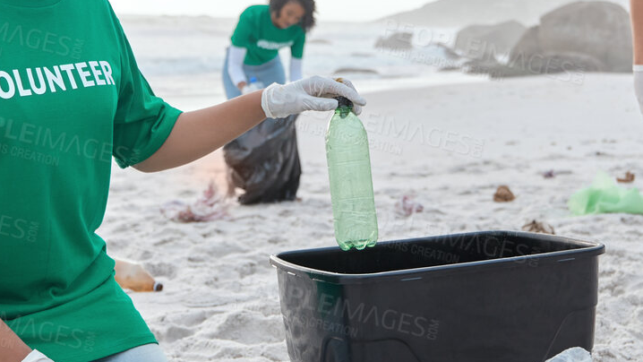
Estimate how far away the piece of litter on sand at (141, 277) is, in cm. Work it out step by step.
Endpoints: (115, 278), (163, 285)
Real size ≈ 20.2 cm
Apparent size = √((163 - 115)² + (285 - 278)²) = 49 px
Focal length ≈ 870 px
Distance = focal length · real size / apparent size = 870 · 20.2 / 49 = 358.7 cm
